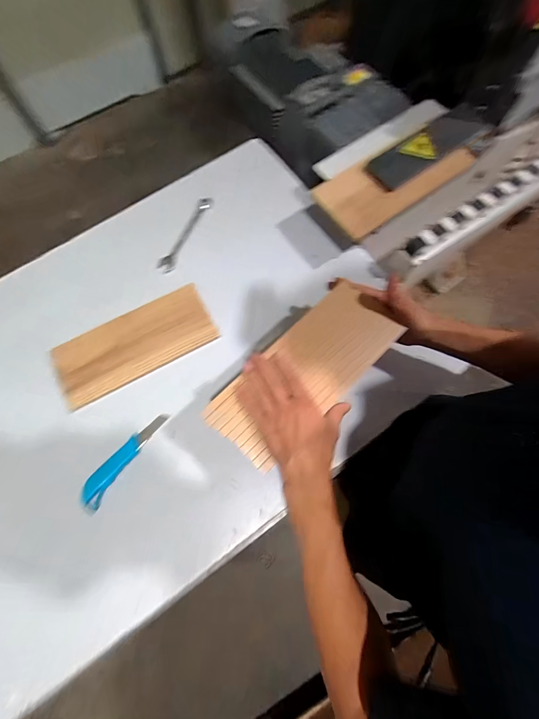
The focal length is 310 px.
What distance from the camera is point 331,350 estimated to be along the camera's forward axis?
46.6cm

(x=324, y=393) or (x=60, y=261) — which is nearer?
(x=324, y=393)

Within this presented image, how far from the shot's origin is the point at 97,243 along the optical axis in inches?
24.78

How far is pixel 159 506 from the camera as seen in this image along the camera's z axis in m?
0.53

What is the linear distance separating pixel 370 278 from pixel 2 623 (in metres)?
0.87

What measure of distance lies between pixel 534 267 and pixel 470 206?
1652 mm

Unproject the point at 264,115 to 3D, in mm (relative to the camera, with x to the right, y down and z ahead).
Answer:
(-15, -786, 1011)

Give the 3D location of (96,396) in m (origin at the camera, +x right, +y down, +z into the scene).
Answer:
(-0.317, 0.068, 0.577)

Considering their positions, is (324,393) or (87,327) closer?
(324,393)

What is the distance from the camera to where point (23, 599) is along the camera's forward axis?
509 mm

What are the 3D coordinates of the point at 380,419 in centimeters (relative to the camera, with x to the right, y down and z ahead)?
(20.0, 10.9, 56.8)

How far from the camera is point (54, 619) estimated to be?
0.50m

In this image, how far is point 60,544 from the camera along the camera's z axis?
1.747 ft

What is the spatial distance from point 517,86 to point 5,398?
1.10 m

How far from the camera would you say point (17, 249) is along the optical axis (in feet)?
6.56

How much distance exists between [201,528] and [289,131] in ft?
2.80

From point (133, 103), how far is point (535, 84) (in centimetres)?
239.5

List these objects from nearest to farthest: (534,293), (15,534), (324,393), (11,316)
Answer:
1. (324,393)
2. (15,534)
3. (11,316)
4. (534,293)

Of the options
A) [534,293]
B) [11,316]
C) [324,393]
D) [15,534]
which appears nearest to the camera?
[324,393]

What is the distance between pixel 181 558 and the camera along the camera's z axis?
1.654 feet

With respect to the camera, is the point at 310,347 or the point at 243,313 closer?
the point at 310,347

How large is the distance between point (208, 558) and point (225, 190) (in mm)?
731

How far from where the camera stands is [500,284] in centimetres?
170.7
